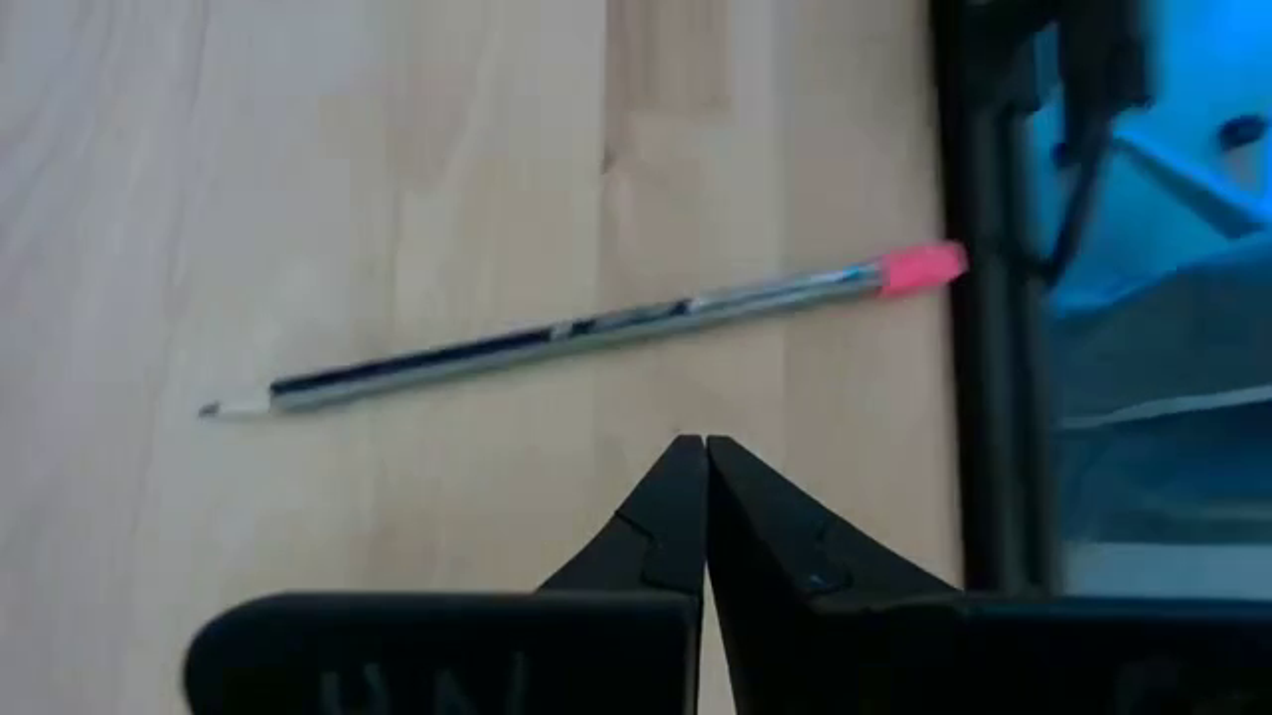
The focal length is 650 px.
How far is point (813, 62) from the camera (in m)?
0.179
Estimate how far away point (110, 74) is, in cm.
14.4
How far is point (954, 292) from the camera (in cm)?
17.6
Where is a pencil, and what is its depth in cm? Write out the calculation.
Pixel: (597, 334)
Opposite edges: (199, 411), (967, 258)
Span in the image = sqrt((967 - 199)**2 + (411 - 258)**2) = 783 px
Actual span ~ 18.6 cm
Distance = focal length * actual span / span in the image = 650 * 18.6 / 783 = 15.4 cm
